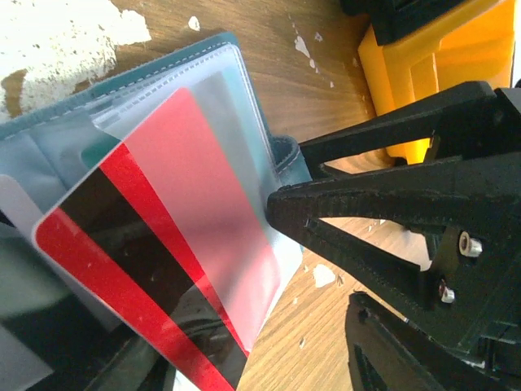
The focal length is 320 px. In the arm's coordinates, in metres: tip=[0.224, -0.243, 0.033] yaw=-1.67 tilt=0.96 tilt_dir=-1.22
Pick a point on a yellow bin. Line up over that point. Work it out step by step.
Yellow bin: at (466, 45)
Where the gripper would land: (233, 304)
Error right in the picture ≈ 0.291 m
Error up in the picture ≈ 0.158 m
Picture right, in the arm's axes = (cos(yaw), sin(yaw)) = (cos(-1.67), sin(-1.67)) = (-0.099, -0.995)
Picture up, in the arm's axes = (-sin(yaw), cos(yaw)) = (0.995, -0.099)
Move = error right × picture right + error up × picture up = 0.291 × (-0.099, -0.995) + 0.158 × (0.995, -0.099) = (0.128, -0.305) m
Goal = tip + move = (0.224, -0.243) + (0.128, -0.305) = (0.352, -0.548) m
Distance to move = √(0.128² + (-0.305)²) = 0.331 m
Lined up before moving (within 0.02 m)? 0.331 ≥ 0.02, so no
